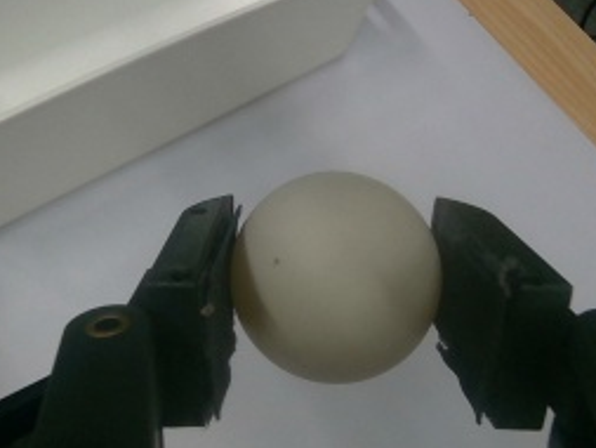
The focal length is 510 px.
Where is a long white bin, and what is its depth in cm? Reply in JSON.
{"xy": [34, 50], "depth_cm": 29.9}
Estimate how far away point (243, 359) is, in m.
0.267
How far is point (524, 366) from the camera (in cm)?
7.3
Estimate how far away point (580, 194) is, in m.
0.334
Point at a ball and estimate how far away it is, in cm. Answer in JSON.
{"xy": [363, 307], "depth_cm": 7.9}
